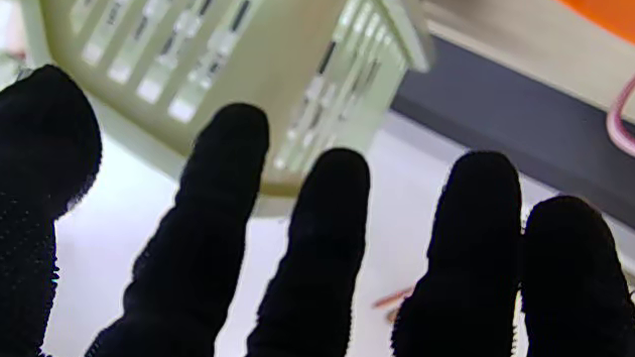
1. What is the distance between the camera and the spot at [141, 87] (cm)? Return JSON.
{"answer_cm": 25.4}
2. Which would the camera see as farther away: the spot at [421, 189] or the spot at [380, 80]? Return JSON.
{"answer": "spot at [421, 189]"}
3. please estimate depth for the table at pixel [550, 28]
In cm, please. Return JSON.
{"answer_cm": 41.6}
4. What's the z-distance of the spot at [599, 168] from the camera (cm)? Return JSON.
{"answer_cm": 58.5}
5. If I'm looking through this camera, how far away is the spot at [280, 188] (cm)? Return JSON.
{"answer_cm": 28.7}
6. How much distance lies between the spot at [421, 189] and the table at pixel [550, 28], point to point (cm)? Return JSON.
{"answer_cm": 27.1}
